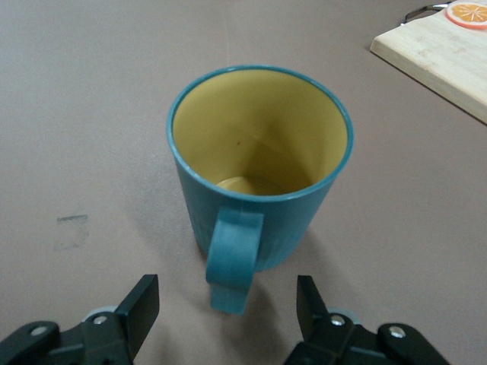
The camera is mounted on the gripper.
Aligning the claw with the handle located at x=233, y=247 in the gripper frame takes 0.6 cm to the right and 4.4 cm up.
The camera depth at the handle located at x=233, y=247 is 11.0 cm.
Only counting the approach direction, the cup located at x=261, y=136 is forward of the fingertip plane by 3.5 cm.
Looking through the wrist camera, the vertical separation between the gripper's forward line and the cup located at x=261, y=136 is 9.1 cm up.
Lining my fingers up with the cup located at x=261, y=136 takes a sideways move of 2.0 cm to the right.
